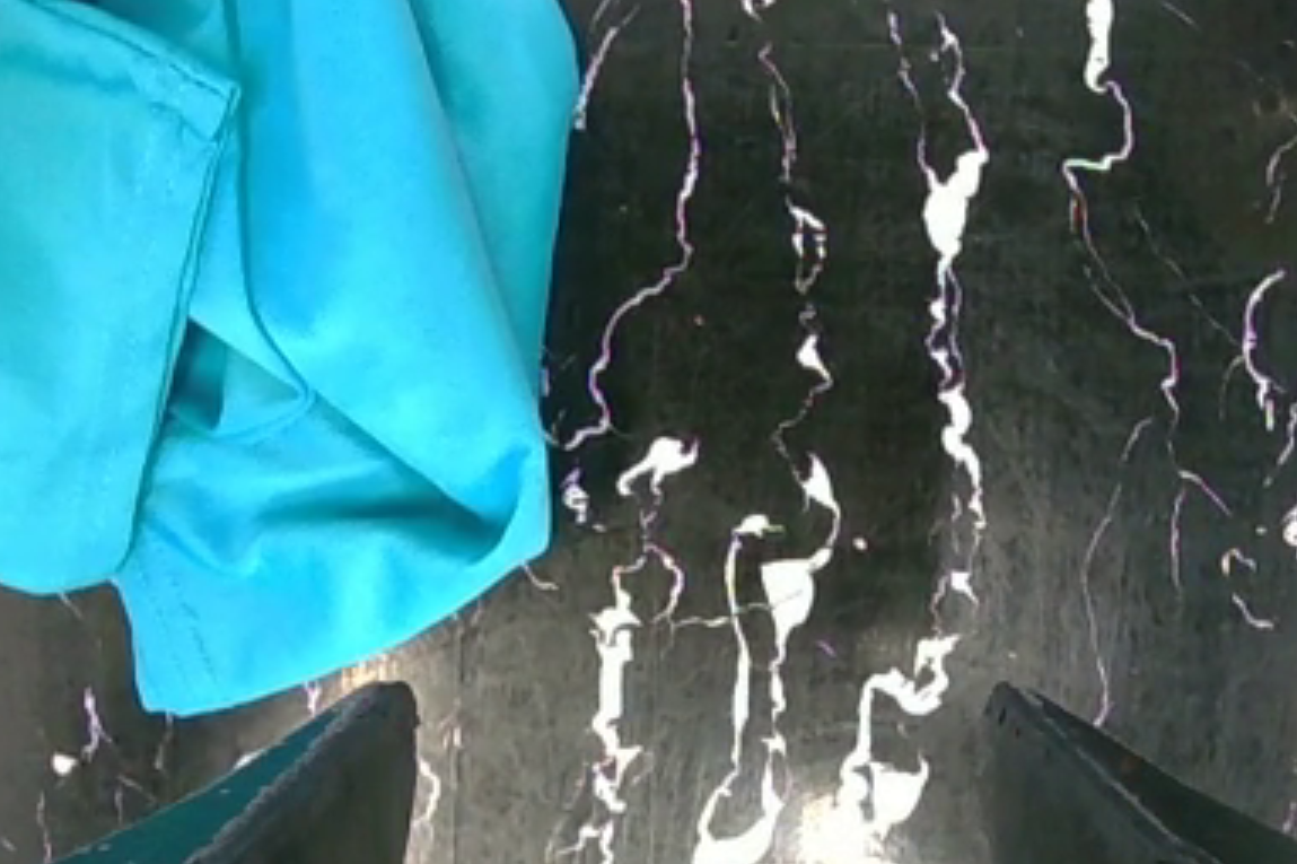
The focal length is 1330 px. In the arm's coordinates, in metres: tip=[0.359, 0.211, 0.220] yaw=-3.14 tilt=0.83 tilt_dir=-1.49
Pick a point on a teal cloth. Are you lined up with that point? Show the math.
Teal cloth: at (164, 127)
Where the gripper would land if lowered straight down: (767, 586)
Error right in the image: about -0.128 m
Error up in the image: about 0.106 m
Image right, in the arm's axes = (cos(yaw), sin(yaw)) = (cos(-3.14), sin(-3.14)) = (-1.000, -0.002)
Image up, in the arm's axes = (-sin(yaw), cos(yaw)) = (0.002, -1.000)
Move = error right * image right + error up * image up = -0.128 * (-1.000, -0.002) + 0.106 * (0.002, -1.000) = (0.128, -0.106) m
New position = tip + move = (0.359, 0.211) + (0.128, -0.106) = (0.487, 0.105) m
Distance to move = sqrt(0.128^2 + (-0.106)^2) = 0.166 m
Lined up (within 0.02 m)? 0.166 >= 0.02, so no
